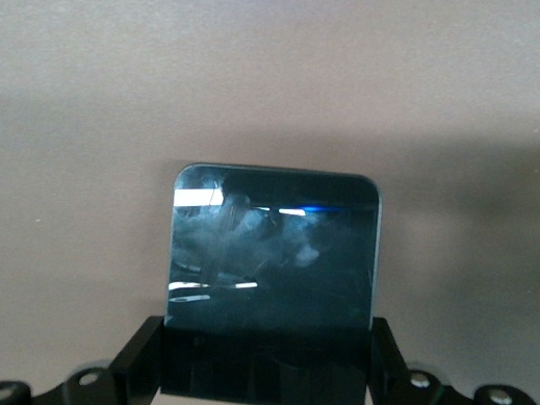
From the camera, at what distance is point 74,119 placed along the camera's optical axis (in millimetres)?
160

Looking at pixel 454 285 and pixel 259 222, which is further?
pixel 454 285

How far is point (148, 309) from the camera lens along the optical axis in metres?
0.18

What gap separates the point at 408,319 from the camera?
17.7 cm

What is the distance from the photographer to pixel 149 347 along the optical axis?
13.9 centimetres

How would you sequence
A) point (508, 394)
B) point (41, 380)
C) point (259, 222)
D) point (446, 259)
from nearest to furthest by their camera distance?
1. point (508, 394)
2. point (259, 222)
3. point (446, 259)
4. point (41, 380)

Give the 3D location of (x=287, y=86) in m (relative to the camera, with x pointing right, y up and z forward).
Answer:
(0.007, 0.044, 0.153)

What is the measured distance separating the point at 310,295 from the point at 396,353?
0.03 meters

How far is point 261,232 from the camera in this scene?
0.14 m

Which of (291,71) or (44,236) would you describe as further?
(44,236)

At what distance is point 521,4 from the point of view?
0.14 meters

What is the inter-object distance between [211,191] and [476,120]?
0.11 metres

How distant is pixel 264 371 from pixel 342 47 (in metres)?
0.12

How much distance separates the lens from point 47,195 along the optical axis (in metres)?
0.17

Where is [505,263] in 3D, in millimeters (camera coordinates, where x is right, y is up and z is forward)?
(102, -27, 168)

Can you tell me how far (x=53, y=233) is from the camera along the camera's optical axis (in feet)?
0.57

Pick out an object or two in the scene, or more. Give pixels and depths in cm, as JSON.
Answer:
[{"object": "phone", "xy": [274, 247], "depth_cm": 13.9}]

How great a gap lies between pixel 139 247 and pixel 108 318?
0.04m
